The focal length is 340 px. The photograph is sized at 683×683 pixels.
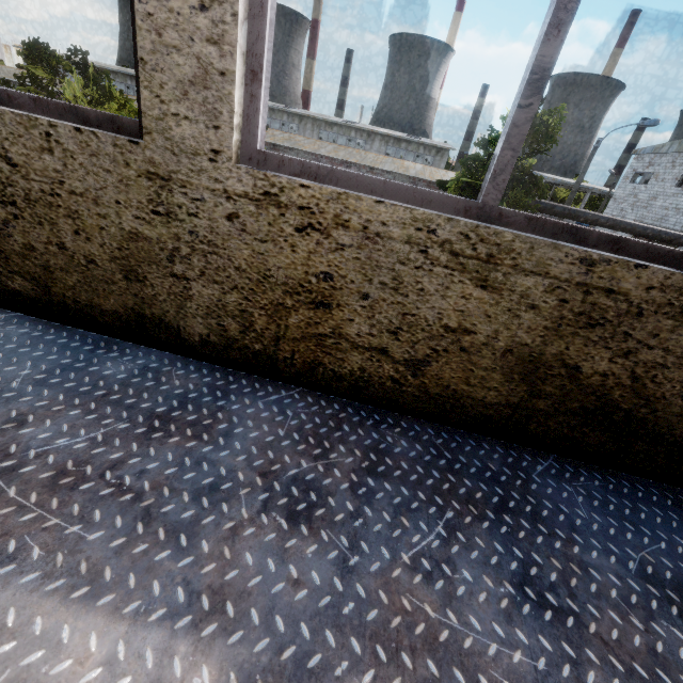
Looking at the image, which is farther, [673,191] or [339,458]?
[673,191]

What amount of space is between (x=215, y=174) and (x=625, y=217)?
43.7 meters

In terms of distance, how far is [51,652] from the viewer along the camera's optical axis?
0.73 meters

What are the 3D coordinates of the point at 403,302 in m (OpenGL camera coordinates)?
(0.26, 0.16, -1.41)

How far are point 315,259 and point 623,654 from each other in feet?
5.11

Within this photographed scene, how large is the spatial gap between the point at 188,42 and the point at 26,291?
139 cm

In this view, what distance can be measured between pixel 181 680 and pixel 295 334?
112cm

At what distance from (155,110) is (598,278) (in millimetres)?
1710

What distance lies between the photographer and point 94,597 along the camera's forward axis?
2.71 feet

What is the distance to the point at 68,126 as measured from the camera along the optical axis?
1.29m

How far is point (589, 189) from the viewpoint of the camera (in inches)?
1991

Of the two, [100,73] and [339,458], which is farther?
[100,73]

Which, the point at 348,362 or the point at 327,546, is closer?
the point at 327,546

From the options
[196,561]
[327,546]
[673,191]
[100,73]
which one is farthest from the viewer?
[673,191]

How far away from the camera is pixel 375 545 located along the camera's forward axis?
1.08 m

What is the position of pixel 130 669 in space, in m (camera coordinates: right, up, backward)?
(-0.45, -0.70, -0.73)

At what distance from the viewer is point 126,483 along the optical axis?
108 centimetres

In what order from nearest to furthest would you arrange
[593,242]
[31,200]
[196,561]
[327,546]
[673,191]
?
[196,561], [327,546], [593,242], [31,200], [673,191]

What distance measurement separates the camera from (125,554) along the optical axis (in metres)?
0.92

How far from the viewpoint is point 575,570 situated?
3.75 feet

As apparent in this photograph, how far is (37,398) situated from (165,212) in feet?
2.84

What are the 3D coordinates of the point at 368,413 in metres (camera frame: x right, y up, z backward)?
(0.13, -0.34, -1.62)

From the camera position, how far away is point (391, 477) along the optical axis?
4.33ft
